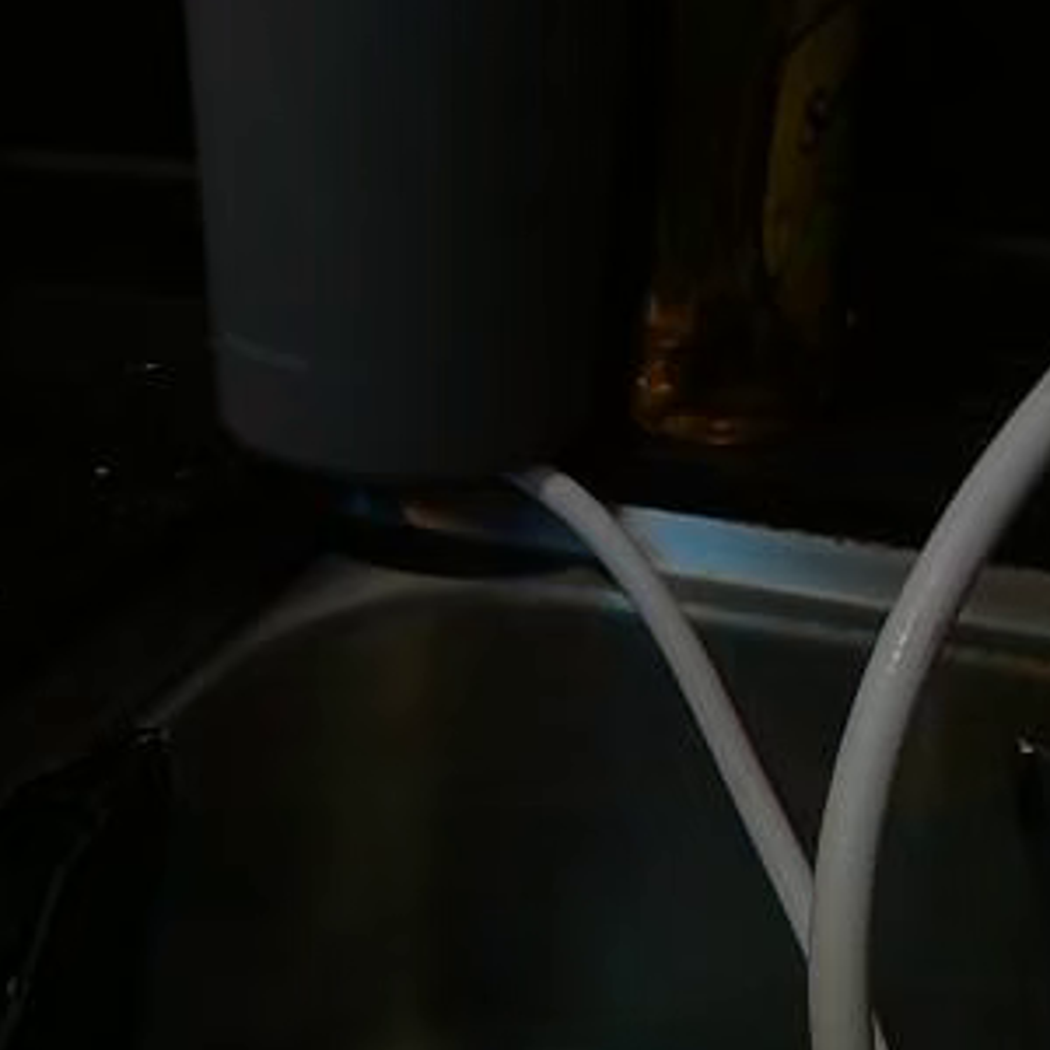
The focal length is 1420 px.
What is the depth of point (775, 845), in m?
0.379
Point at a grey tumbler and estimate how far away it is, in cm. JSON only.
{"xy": [397, 92], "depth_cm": 34.5}
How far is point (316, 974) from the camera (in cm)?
41.2
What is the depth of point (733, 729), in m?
0.385
